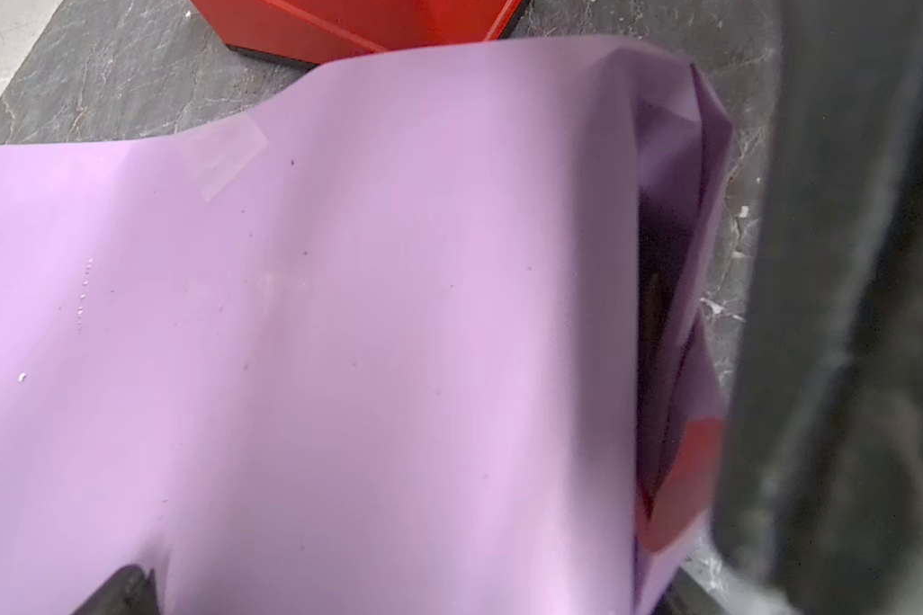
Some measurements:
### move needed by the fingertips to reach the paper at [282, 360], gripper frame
Travel 0.7 in left, 1.1 in up and 1.0 in forward.

